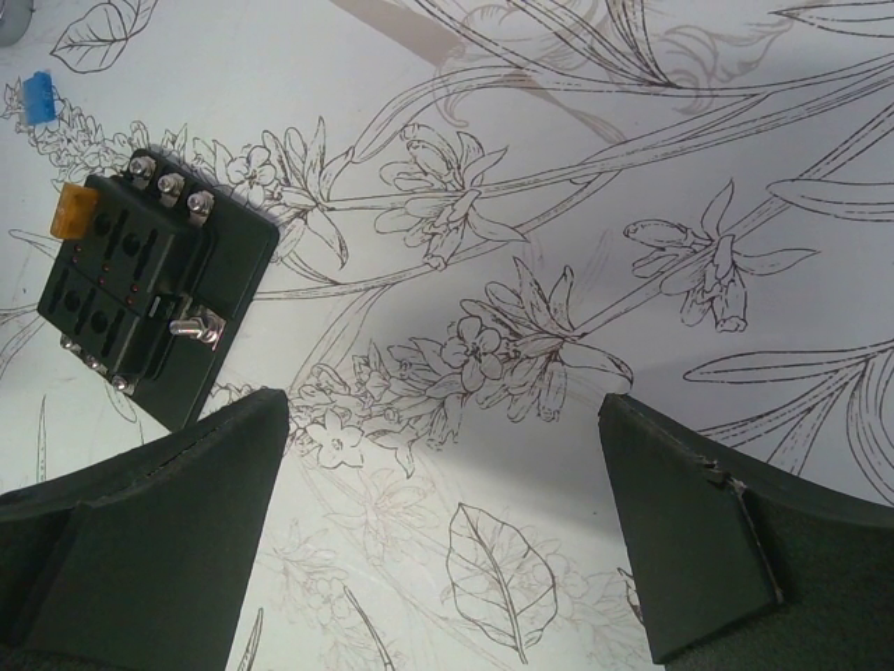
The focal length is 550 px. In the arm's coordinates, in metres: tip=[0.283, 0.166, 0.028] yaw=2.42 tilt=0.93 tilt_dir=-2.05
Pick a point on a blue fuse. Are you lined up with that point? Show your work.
Blue fuse: pixel (38, 108)
Spot straight below the gripper: (456, 397)
Gap right in the picture ≈ -0.178 m
Gap up in the picture ≈ 0.113 m
Picture right, in the arm's axes = (cos(yaw), sin(yaw)) = (cos(2.42), sin(2.42)) = (-0.751, 0.661)
Picture up, in the arm's axes = (-sin(yaw), cos(yaw)) = (-0.661, -0.751)
Move = gap right × picture right + gap up × picture up = -0.178 × (-0.751, 0.661) + 0.113 × (-0.661, -0.751) = (0.059, -0.203) m
New position = tip + move = (0.283, 0.166) + (0.059, -0.203) = (0.342, -0.037) m
Length of the move = √(0.059² + (-0.203)²) = 0.211 m
Lined up (within 0.02 m)? 0.211 ≥ 0.02, so no
